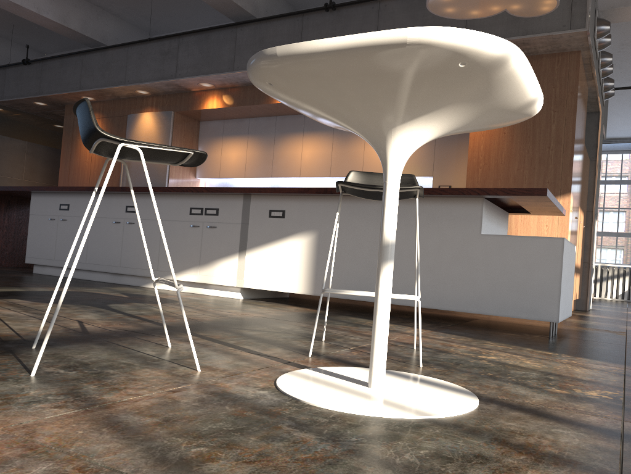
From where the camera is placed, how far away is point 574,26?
511 cm

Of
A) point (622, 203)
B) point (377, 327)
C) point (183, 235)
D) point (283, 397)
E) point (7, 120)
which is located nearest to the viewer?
point (283, 397)

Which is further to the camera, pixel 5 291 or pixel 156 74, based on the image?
pixel 156 74

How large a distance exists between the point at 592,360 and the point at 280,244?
2629mm

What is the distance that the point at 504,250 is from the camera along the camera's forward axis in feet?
12.2

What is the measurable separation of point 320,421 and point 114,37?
8.89m

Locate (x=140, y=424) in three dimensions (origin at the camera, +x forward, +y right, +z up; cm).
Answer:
(119, -43, -38)

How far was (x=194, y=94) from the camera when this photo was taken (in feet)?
26.1

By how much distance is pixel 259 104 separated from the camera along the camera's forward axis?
7.40m

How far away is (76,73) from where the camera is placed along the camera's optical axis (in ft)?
27.8

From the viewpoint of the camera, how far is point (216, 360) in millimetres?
1957

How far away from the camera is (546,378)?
2109 millimetres

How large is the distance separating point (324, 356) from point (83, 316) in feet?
4.72

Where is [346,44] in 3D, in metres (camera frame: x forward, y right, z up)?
(1.35, 0.02, 0.51)

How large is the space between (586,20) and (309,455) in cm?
527

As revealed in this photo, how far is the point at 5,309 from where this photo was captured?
2.90 m

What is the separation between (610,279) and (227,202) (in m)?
11.4

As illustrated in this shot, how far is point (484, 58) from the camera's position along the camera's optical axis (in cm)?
132

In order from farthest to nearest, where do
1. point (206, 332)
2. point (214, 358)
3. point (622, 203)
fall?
point (622, 203)
point (206, 332)
point (214, 358)

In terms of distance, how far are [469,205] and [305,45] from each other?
8.66 ft

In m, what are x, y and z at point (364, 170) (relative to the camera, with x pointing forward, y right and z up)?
(7.21, 0.34, 1.03)

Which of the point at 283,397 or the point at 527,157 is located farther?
the point at 527,157

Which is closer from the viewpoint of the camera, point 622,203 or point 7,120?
point 7,120
